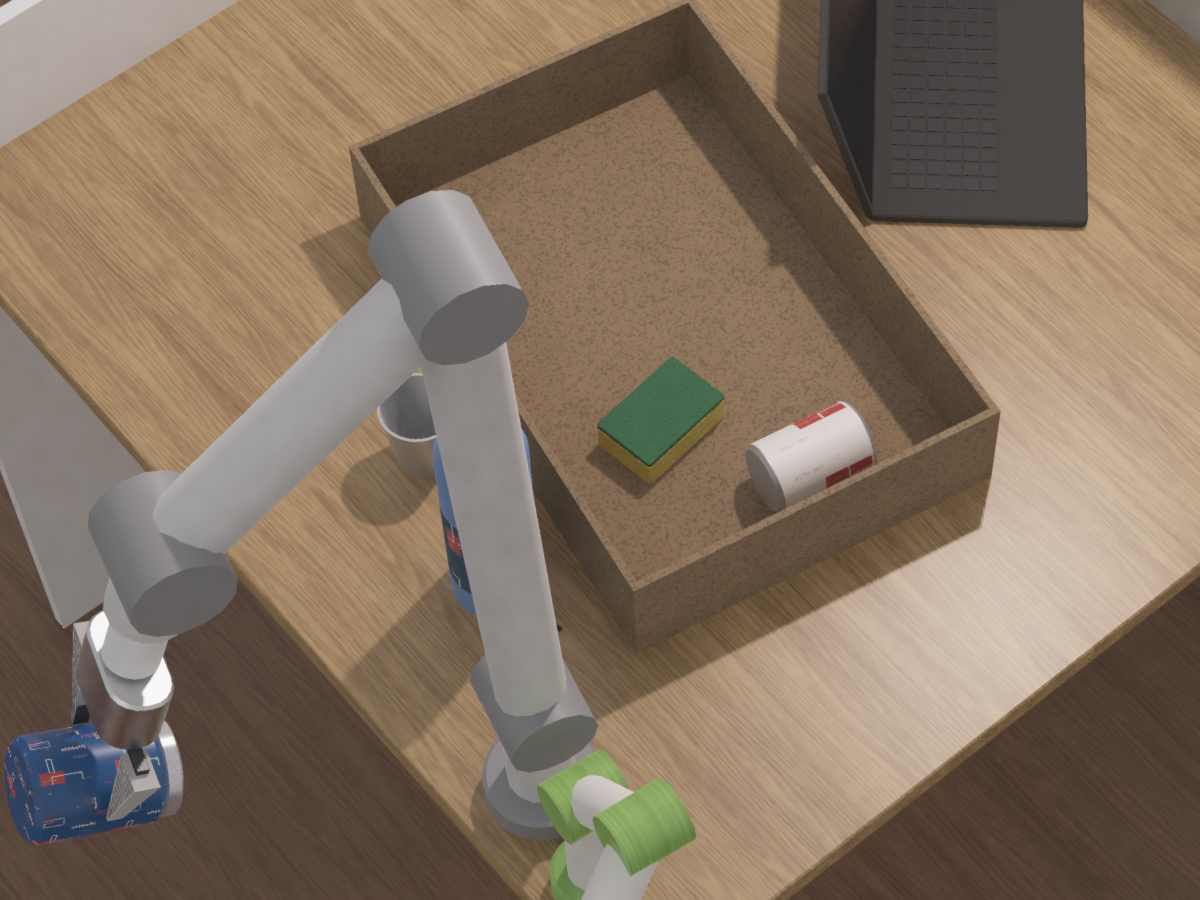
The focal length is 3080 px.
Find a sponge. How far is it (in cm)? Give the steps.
Pixel: (661, 420)
Edges: (617, 459), (703, 380)
Size in the image = √((703 - 617)² + (459 - 380)²) = 117 px
Physical size ≈ 11.8 cm
Distance = focal length · physical size / size in the image = 3080 · 11.8 / 117 = 310.6 cm
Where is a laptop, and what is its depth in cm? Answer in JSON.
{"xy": [959, 108], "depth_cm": 326.6}
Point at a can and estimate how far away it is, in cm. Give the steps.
Pixel: (810, 455)
Edges: (753, 483), (867, 427)
Size in the image = √((867 - 753)² + (483 - 427)²) = 127 px
Physical size ≈ 12.4 cm
Distance = focal length · physical size / size in the image = 3080 · 12.4 / 127 = 300.7 cm
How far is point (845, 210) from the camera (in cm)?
306.6
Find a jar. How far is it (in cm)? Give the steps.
Pixel: (81, 783)
Edges: (83, 724), (104, 831)
Size in the image = √((104 - 83)² + (831 - 724)²) = 109 px
Physical size ≈ 8.7 cm
Distance = focal length · physical size / size in the image = 3080 · 8.7 / 109 = 245.8 cm
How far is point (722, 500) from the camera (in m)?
3.03
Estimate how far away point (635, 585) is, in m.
2.84
